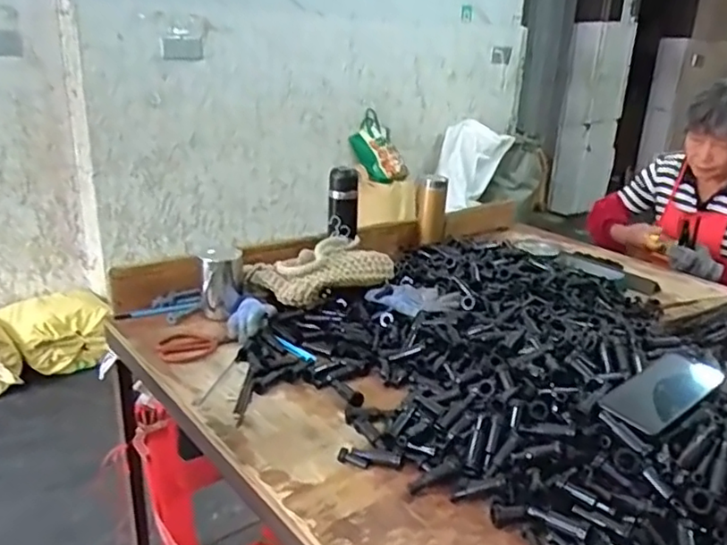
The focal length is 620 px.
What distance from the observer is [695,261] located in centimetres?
141.9

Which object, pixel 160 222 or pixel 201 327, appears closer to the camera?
pixel 201 327

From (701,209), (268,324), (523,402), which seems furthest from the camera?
(701,209)

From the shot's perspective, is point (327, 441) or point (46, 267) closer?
point (327, 441)

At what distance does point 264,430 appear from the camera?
0.825 metres

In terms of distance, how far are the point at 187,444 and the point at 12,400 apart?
1.190 metres

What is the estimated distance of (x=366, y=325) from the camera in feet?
3.441

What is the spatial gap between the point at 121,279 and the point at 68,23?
1.634 meters

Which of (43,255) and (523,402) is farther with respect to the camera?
(43,255)

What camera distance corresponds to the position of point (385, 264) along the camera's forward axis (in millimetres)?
1154

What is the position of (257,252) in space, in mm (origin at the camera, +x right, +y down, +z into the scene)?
(-207, -39, 1225)

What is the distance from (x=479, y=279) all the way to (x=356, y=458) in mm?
473

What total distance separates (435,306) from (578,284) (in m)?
0.284

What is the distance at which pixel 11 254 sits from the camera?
7.936ft

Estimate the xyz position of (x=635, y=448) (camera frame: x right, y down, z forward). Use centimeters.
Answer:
(29.0, 18.8, 66.6)

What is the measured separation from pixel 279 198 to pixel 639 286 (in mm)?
1862

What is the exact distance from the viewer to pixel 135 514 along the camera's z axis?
1259mm

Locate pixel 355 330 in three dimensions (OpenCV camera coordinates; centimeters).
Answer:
(-1.3, 9.6, 103.7)

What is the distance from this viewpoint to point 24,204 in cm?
260.5

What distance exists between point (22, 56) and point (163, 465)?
179.7 centimetres

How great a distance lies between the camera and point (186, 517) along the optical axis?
1.236 m

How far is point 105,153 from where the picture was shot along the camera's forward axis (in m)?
2.285

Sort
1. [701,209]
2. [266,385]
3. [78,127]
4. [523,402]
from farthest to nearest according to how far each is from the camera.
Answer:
1. [78,127]
2. [701,209]
3. [266,385]
4. [523,402]
